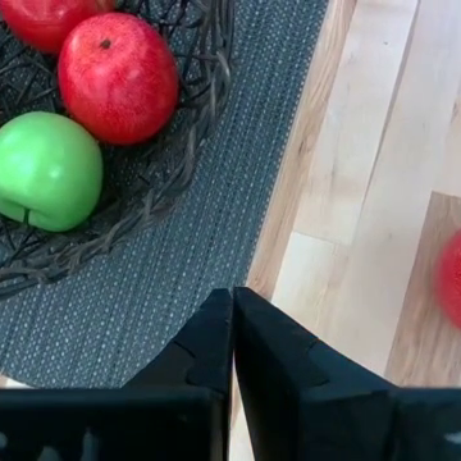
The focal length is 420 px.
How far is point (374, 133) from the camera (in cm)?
30.7
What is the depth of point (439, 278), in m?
0.252
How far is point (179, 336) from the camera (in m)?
0.077
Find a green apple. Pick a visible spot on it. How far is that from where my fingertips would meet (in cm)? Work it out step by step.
Where the fingertips would meet: pixel (229, 307), depth ≈ 11.0 cm
Green apple: pixel (40, 164), depth ≈ 25.2 cm
Forward = object depth - fingertip depth = 25.2 - 11.0 = 14.2 cm
Right of the fingertips ≈ -10.2 cm
Down from the fingertips ≈ -6.2 cm
Distance = √(forward² + right² + down²) = √(14.2² + (-10.2)² + (-6.2)²) = 18.6 cm
